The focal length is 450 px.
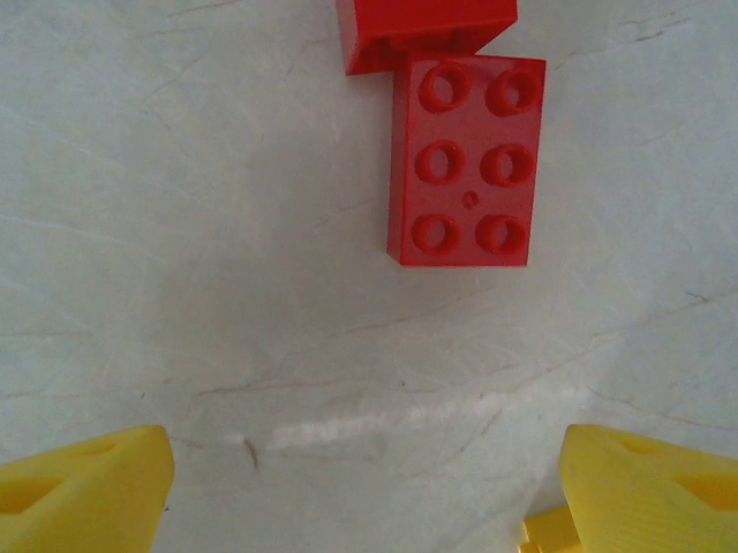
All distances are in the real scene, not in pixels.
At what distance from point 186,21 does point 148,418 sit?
0.10 meters

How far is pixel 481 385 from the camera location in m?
0.14

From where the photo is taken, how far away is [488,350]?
134 millimetres

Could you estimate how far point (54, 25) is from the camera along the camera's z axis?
0.10 meters

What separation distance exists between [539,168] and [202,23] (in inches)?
3.71

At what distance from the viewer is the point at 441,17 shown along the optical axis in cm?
8.5

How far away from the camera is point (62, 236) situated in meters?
0.11

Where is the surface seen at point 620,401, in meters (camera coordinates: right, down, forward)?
(0.083, 0.039, 0.143)

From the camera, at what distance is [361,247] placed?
123mm

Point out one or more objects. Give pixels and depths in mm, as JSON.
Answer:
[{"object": "red six-stud brick", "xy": [467, 161], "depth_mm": 103}]

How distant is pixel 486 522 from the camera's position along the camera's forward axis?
14.7cm

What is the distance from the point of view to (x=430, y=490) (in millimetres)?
142

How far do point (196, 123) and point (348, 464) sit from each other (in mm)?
105

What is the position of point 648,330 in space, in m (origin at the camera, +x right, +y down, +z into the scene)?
(0.089, 0.016, 0.139)

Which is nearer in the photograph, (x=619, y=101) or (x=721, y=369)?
(x=619, y=101)

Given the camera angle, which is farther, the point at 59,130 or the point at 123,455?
the point at 59,130

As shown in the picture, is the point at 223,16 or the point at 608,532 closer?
the point at 608,532

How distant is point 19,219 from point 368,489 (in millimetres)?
121
